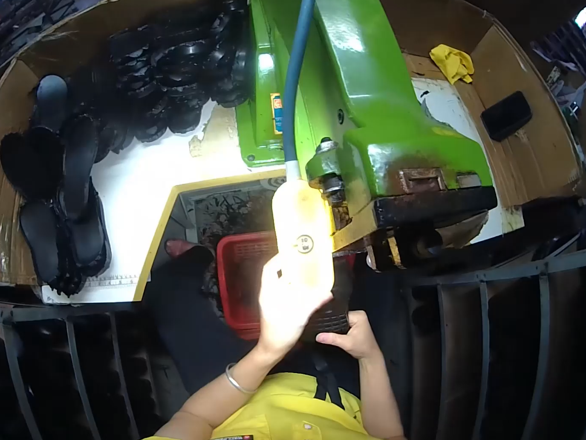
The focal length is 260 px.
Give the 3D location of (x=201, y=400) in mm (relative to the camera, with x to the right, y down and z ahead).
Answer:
(-132, 279, 314)

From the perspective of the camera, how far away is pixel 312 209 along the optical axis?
15.7cm

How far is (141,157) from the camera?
0.45 m

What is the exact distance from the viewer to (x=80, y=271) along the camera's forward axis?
1.133 feet

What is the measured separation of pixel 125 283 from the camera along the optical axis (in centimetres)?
39.4

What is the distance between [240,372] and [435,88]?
0.81m

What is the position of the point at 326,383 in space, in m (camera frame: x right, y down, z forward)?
(0.073, 0.307, 0.425)

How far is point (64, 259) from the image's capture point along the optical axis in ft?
1.07

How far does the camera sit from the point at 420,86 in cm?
58.8

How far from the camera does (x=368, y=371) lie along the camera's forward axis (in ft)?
1.28

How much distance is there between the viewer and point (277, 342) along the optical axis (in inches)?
11.78

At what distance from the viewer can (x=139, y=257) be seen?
40.8 cm

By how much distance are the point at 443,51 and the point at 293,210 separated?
802 mm

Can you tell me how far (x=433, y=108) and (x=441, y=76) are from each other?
0.17 m

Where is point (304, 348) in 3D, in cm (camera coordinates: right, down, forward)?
(3.7, 31.5, 59.3)
